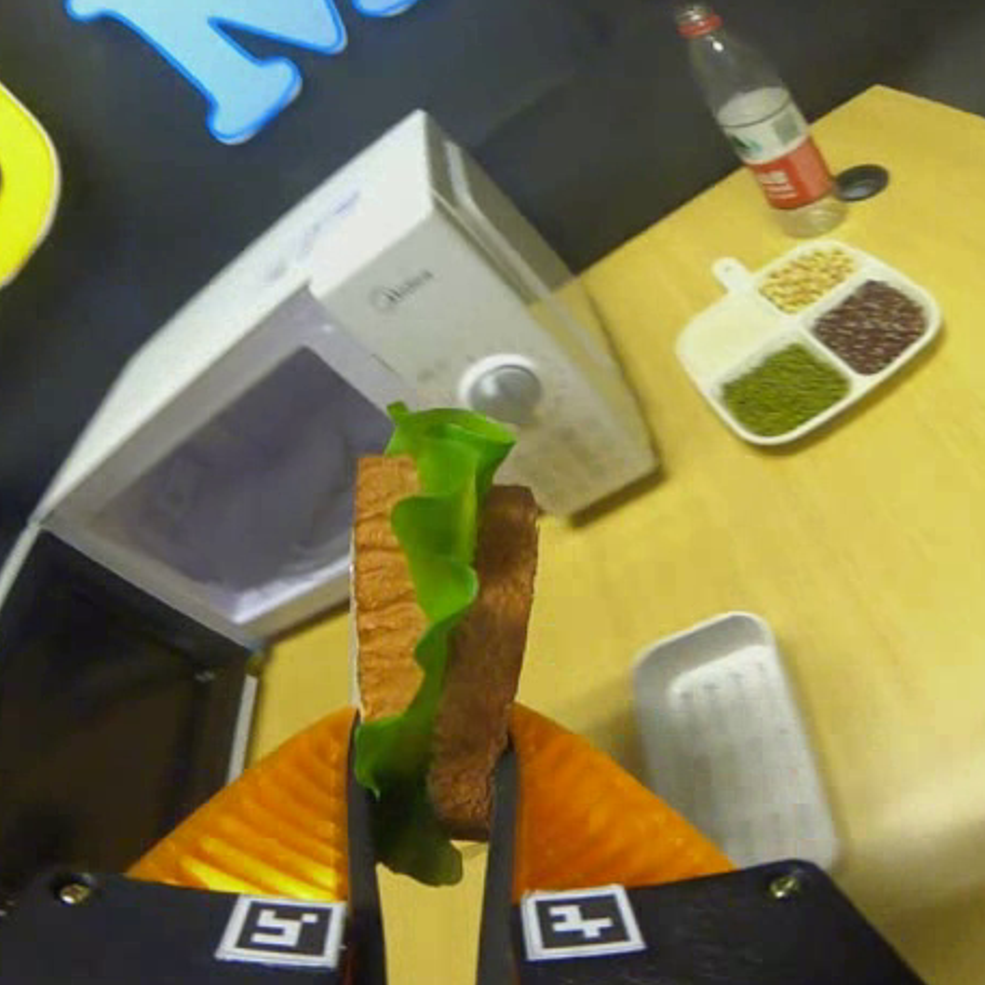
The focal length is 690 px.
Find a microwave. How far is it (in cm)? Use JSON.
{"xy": [402, 294], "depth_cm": 33.4}
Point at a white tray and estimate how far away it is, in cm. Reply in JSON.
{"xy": [737, 327], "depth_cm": 44.6}
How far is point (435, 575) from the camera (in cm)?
11.2
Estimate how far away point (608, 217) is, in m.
0.655
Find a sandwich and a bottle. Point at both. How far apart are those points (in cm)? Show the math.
Sandwich: at (441, 528), depth ≈ 11.5 cm
Bottle: at (737, 78), depth ≈ 38.8 cm
Difference in the image plane ≈ 36.2 cm
Depth difference = 38.8 - 11.5 = 27.3 cm
Total distance = sqrt(difference in the image plane^2 + depth difference^2) = sqrt(36.2^2 + 27.3^2) = 45.3 cm
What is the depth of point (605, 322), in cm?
57.9
